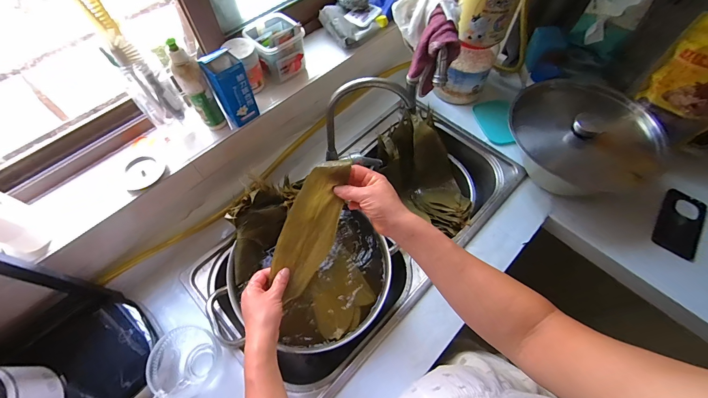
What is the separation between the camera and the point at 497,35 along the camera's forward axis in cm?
71.4

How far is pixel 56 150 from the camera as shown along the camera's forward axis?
0.582 metres

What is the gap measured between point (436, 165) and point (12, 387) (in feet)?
2.904

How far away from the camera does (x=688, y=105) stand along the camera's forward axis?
2.123 ft

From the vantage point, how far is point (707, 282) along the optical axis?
0.644 m

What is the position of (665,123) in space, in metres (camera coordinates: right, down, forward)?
(0.686, -0.167, 0.697)

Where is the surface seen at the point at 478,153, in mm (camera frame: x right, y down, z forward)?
(324, -119, 821)

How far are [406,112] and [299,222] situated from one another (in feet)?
1.605

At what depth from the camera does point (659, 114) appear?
68.0 centimetres

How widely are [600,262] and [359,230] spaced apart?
0.538 metres

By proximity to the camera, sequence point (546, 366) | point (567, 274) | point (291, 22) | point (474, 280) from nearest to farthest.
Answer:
point (546, 366), point (474, 280), point (291, 22), point (567, 274)

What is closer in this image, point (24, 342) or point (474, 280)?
point (474, 280)

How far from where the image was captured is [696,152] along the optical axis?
28.60 inches

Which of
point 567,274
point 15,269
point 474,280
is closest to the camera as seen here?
point 474,280

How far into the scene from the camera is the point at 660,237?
0.680 meters

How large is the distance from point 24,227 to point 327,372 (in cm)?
57.7

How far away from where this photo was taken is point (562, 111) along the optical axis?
2.769ft

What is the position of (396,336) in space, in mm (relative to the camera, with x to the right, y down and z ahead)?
(81, 262, 604)

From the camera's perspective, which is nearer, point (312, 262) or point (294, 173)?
point (312, 262)

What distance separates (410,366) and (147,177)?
0.594 meters

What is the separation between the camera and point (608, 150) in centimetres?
69.8

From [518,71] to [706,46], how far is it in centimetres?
37.5

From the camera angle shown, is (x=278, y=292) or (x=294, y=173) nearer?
(x=278, y=292)
